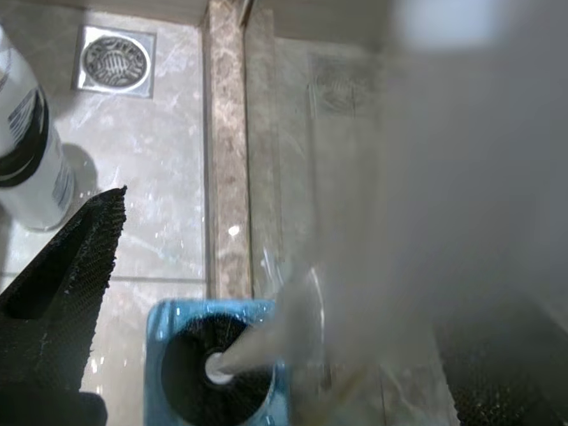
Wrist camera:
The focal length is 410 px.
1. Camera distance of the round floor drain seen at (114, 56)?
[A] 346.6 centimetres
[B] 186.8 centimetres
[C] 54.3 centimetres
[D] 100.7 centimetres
C
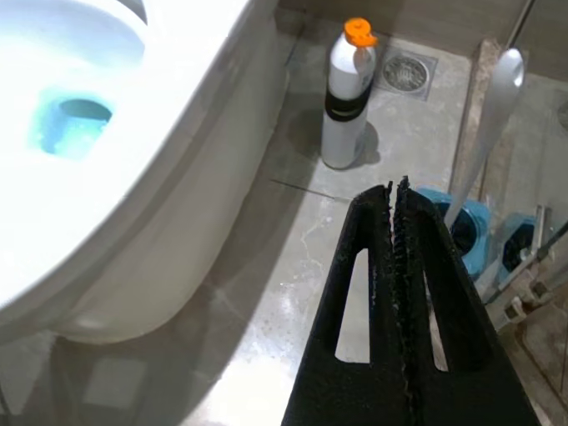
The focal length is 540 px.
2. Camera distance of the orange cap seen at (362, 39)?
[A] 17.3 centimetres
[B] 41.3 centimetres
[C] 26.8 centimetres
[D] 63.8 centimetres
D
